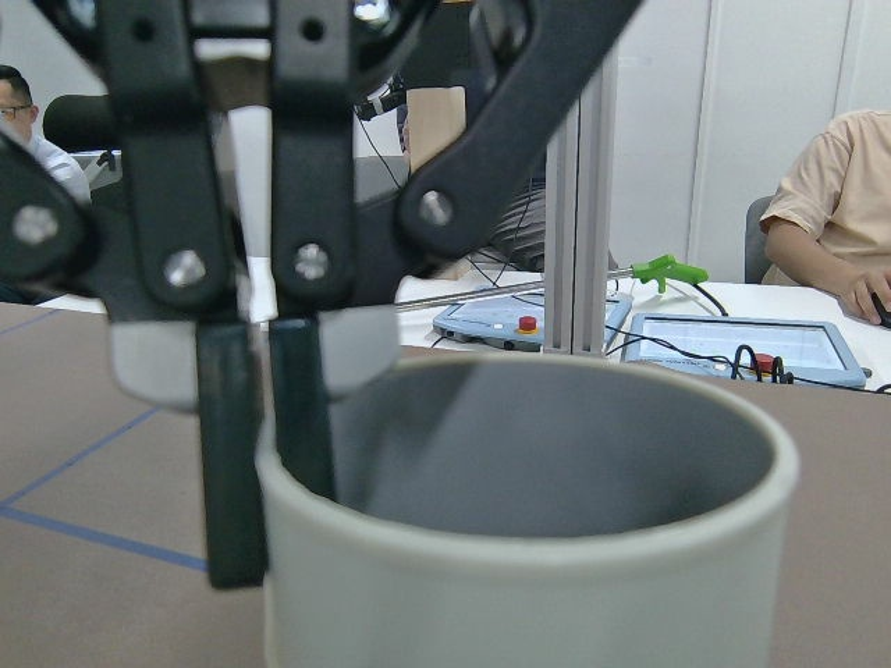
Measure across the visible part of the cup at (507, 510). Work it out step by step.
Actual span ≈ 7.5 cm
Opposite edges: (265, 510), (785, 510)
Span in the image = 785 − 265 = 520 px
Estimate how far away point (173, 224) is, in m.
0.094
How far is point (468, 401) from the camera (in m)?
0.155
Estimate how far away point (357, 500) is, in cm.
14.3
